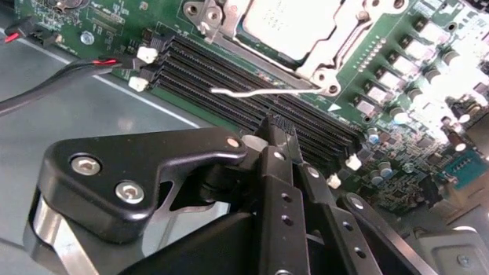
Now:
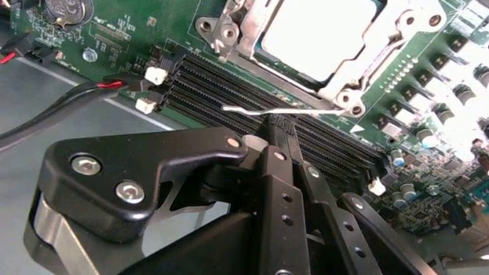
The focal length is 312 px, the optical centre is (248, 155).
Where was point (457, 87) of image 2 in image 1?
[424, 66]
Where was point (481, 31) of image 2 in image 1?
[441, 12]
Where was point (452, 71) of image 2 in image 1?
[417, 50]
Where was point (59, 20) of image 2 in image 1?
[59, 4]
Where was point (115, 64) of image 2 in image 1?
[110, 47]
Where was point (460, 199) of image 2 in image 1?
[434, 177]
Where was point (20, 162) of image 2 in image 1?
[21, 128]
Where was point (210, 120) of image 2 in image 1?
[199, 100]
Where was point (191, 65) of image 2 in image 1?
[179, 47]
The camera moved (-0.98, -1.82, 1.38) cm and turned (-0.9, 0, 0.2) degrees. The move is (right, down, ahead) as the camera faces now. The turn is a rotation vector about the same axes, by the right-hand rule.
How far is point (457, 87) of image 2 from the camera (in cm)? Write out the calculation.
In image 1: (424, 66)
Lens distortion: small
Corrected for the turn = (424, 66) rotated by (0.9, 0, -0.2) degrees = (424, 60)
Parallax in x = 424 - 457 = -33 px
Pixels from centre = 424 - 248 = 176 px
Depth = (focal length × move right - pixels from centre × move ahead) / parallax = (312 × (-0.98) - 176 × 1.38) / (-33) = (-305.76 - 242.88) / (-33) = -548.64 / (-33) = 16.6 cm
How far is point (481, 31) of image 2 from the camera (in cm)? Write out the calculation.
In image 1: (441, 12)
Lens distortion: small
Corrected for the turn = (441, 12) rotated by (0.9, 0, -0.2) degrees = (442, 5)
Parallax in x = 442 - 481 = -39 px
Pixels from centre = 442 - 248 = 194 px
Depth = (focal length × move right - pixels from centre × move ahead) / parallax = (312 × (-0.98) - 194 × 1.38) / (-39) = (-305.76 - 267.72) / (-39) = -573.48 / (-39) = 14.7 cm
